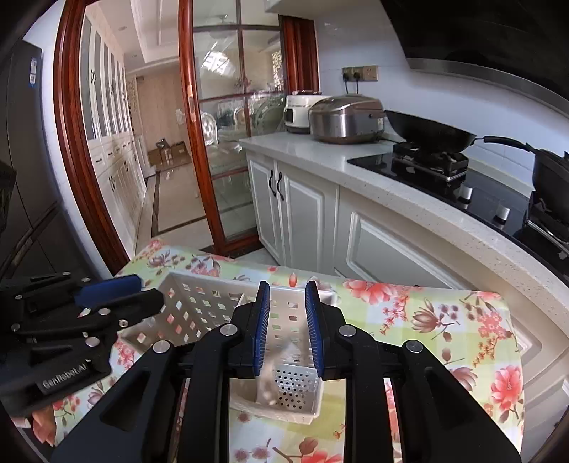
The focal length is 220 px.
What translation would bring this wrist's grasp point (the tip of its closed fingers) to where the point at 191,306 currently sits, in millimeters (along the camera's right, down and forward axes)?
(-98, 37, 73)

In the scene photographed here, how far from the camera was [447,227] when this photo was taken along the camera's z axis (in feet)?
1.059

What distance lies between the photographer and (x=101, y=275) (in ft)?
3.391

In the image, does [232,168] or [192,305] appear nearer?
[192,305]

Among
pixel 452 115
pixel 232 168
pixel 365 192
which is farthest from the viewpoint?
pixel 232 168

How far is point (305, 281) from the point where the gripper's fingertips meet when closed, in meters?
0.240

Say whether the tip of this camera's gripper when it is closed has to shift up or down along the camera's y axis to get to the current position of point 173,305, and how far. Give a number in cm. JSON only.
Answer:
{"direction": "down", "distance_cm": 3.0}

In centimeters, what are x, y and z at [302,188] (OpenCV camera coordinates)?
(6.1, -17.2, 79.7)

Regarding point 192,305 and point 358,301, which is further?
point 358,301

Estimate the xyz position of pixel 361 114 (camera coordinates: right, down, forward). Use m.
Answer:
(0.308, -0.492, 0.765)

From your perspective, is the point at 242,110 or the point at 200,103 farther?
the point at 242,110

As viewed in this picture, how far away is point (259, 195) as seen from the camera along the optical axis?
1.227 metres

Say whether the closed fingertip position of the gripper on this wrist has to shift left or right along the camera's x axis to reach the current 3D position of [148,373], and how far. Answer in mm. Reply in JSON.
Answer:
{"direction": "left", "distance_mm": 47}

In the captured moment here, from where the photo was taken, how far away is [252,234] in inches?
64.07

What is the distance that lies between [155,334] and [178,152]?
568.6 cm

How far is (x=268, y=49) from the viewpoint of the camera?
106.8 centimetres

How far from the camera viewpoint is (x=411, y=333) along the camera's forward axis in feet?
0.833

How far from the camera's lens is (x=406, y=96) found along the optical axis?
0.760 metres

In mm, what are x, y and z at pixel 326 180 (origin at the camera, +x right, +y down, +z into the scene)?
(123, -167, 650)

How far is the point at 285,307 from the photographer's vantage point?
169mm

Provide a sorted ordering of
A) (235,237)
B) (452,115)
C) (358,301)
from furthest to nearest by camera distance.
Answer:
(235,237), (452,115), (358,301)

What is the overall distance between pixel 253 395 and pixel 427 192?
1.650ft

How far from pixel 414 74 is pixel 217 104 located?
1095mm

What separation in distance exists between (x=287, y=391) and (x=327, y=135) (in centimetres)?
88.9

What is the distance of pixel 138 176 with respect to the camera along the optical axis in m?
2.629

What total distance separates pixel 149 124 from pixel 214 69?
179.63 inches

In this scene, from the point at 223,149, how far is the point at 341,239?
99.4 cm
